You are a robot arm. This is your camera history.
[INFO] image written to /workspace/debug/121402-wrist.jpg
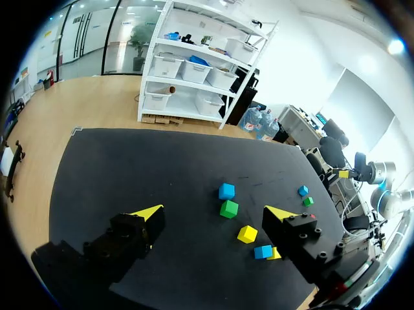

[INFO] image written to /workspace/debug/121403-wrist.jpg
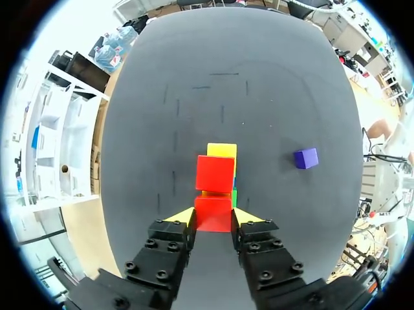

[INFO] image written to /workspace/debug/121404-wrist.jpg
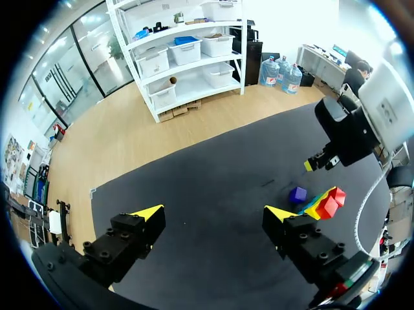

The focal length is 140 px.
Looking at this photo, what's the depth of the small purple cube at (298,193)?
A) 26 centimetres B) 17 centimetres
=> A
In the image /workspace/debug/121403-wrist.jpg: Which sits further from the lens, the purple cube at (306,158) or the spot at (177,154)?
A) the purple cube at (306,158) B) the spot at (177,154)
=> B
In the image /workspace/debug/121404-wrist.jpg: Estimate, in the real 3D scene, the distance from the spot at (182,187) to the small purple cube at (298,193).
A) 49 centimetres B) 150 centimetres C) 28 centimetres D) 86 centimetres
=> C
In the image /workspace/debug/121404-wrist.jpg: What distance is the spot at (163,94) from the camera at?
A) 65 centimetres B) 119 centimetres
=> B
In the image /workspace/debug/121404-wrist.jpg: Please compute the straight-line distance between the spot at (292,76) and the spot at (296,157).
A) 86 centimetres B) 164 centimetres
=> B
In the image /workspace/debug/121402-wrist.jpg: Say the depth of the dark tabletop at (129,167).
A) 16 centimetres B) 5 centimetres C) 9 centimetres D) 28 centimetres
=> D
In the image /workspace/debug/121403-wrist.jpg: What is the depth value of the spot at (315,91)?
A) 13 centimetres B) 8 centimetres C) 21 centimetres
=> C
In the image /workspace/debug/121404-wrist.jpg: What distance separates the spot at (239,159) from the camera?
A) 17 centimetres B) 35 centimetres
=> B
